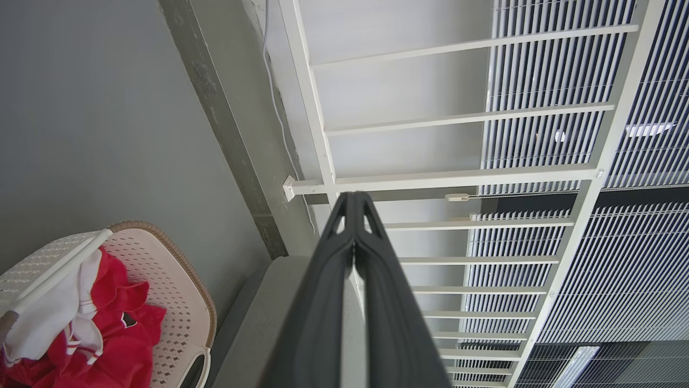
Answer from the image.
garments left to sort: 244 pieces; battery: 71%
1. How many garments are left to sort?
244 pieces
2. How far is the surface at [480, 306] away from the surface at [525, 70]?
97.1 centimeters
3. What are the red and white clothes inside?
The red and white clothes are in a pale basket with small holes.
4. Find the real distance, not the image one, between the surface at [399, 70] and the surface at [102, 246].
89.3 centimeters
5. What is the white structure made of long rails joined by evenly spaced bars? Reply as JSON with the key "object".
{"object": "railing"}
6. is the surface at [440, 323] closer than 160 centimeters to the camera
yes
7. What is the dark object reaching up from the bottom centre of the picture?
It is the gripper, with its jaws meeting at the tip.
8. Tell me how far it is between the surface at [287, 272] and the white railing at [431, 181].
51.4 centimeters
